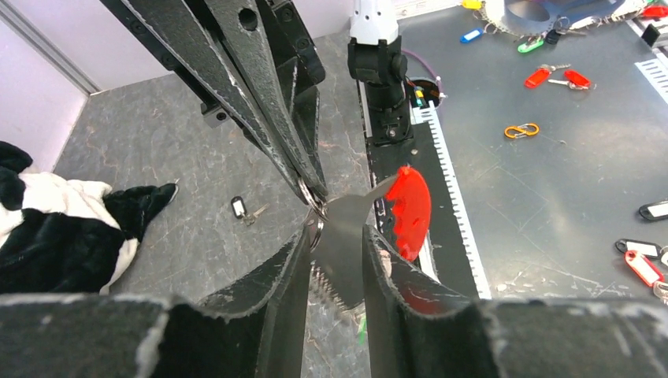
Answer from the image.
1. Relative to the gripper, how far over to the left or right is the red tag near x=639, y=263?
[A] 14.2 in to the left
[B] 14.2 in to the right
[B] 14.2 in to the right
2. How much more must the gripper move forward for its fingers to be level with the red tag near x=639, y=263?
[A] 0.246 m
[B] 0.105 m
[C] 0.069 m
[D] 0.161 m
[B] 0.105 m
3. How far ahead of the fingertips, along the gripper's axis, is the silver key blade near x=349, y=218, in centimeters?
1.2 cm.
